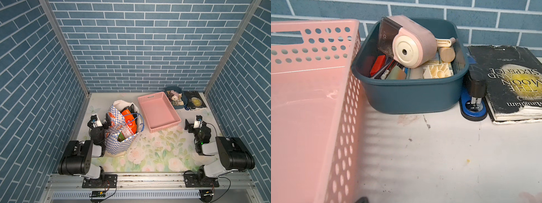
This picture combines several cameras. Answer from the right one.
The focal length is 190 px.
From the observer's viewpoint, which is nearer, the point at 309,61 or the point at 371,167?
the point at 371,167

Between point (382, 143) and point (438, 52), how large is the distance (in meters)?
0.19

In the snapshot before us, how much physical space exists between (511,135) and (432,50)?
190mm

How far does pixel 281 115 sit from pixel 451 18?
355 mm

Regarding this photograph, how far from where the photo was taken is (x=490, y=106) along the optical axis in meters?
0.27

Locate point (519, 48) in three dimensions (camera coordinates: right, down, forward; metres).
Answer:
(0.268, -0.118, 0.393)

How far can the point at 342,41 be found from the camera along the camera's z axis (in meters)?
0.39

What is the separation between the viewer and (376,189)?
0.22 m

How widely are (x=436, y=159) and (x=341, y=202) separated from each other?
106 mm

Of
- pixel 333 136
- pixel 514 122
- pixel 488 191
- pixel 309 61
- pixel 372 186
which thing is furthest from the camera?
pixel 309 61

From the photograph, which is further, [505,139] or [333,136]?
[505,139]

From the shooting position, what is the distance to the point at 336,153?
165mm

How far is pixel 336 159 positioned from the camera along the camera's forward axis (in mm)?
165

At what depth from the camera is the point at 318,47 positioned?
0.39 m

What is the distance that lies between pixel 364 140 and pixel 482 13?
35.5 cm

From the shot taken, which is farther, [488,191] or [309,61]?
[309,61]

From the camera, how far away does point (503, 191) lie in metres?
0.19

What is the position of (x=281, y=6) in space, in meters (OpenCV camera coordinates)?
(-0.270, -0.204, 0.511)

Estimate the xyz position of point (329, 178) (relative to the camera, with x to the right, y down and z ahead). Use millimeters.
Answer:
(-48, 47, 145)

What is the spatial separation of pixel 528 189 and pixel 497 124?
9.5cm

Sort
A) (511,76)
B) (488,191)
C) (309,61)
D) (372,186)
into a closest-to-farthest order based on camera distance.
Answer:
1. (488,191)
2. (372,186)
3. (511,76)
4. (309,61)

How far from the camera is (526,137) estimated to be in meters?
0.23

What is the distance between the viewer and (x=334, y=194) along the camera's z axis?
0.508 feet
